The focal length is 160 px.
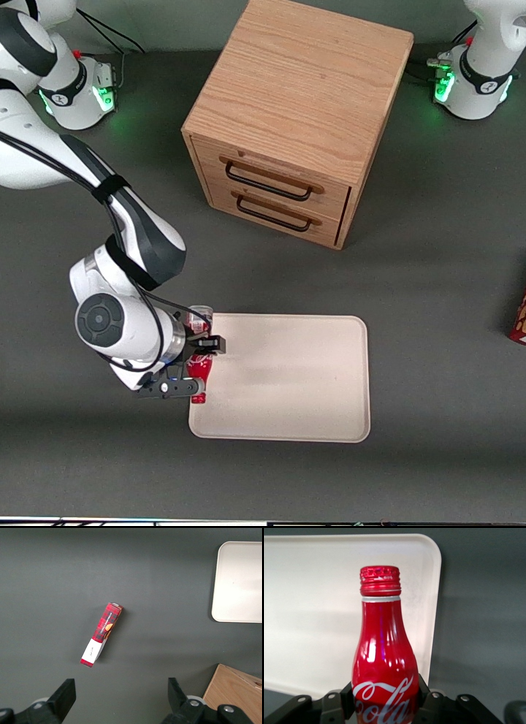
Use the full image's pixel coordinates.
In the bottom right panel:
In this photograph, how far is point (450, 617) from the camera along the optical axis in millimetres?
225

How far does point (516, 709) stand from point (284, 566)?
430mm

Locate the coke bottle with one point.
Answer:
(385, 662)

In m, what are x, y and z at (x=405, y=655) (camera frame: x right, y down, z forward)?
(0.006, 0.019, 0.101)

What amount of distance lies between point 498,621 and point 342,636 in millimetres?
237

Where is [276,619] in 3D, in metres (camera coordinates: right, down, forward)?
(-0.223, -0.013, 0.289)

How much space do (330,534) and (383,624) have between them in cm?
22.8

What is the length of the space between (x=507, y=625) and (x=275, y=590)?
0.379 meters

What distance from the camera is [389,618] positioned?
3.78 inches

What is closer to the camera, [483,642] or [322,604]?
[483,642]

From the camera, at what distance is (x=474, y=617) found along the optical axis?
0.717 ft

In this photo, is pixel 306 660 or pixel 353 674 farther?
pixel 306 660

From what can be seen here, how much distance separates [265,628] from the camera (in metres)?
0.297

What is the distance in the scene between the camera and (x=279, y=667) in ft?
0.995

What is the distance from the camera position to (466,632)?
0.223 m

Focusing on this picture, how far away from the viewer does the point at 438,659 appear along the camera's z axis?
0.776 feet

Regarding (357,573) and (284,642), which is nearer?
(357,573)

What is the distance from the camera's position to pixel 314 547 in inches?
9.95
